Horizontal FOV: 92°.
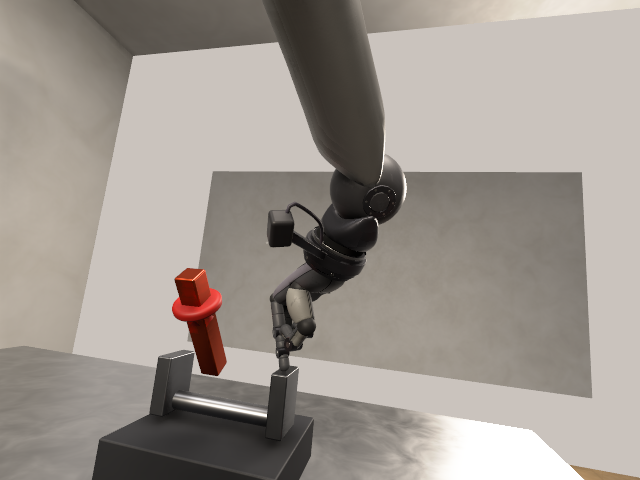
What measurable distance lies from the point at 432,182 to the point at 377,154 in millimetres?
5124

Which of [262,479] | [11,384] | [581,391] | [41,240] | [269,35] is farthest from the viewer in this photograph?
[581,391]

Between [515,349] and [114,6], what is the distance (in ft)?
18.734

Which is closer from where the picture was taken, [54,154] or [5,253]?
[5,253]

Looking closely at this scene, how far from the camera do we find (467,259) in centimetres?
467.5

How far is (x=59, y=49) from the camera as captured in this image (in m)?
2.206

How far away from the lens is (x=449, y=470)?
42.3 cm

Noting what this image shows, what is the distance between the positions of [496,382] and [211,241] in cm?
498.8

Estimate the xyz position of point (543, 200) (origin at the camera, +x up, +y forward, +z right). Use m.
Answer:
(0.581, 4.595, 3.287)

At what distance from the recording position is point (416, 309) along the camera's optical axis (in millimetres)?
4705

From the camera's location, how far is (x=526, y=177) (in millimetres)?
4699

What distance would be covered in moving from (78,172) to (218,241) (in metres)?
3.271

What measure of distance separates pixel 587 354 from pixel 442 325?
1.831m

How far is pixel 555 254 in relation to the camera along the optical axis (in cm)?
444.0

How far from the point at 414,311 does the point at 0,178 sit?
462.0 centimetres

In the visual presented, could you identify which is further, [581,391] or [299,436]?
[581,391]

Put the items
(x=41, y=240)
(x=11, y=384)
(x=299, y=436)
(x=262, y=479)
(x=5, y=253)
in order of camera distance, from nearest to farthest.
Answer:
(x=262, y=479) → (x=299, y=436) → (x=11, y=384) → (x=5, y=253) → (x=41, y=240)

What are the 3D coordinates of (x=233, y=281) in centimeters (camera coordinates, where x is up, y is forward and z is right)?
(-71.9, 541.4, -149.9)

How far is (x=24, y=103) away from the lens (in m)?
2.017

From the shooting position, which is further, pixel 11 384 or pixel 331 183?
pixel 11 384

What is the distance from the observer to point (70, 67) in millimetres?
2286

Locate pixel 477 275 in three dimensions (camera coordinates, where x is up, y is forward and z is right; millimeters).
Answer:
(-524, 4608, 2323)

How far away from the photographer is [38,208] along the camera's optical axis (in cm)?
212.8
